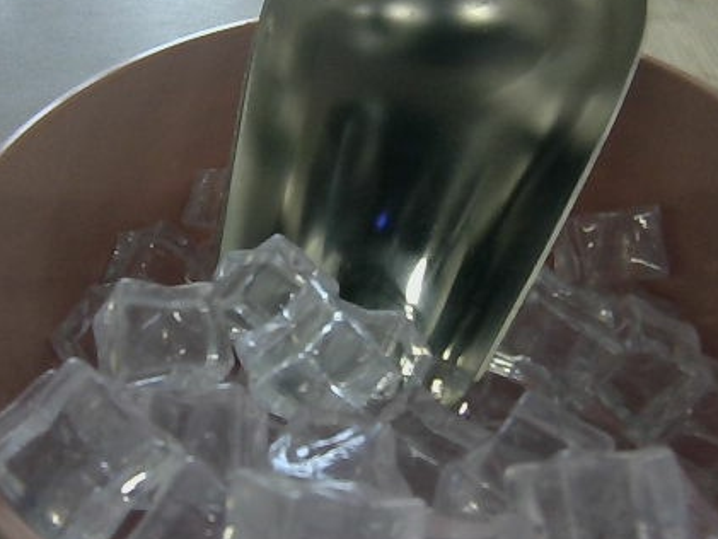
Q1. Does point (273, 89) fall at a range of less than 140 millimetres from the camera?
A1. no

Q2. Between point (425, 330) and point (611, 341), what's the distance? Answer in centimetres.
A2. about 5.4 centimetres

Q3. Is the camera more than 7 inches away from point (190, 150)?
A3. yes

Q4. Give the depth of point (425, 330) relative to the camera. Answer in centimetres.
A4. about 20.2 centimetres

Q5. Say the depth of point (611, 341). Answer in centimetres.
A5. about 21.8 centimetres

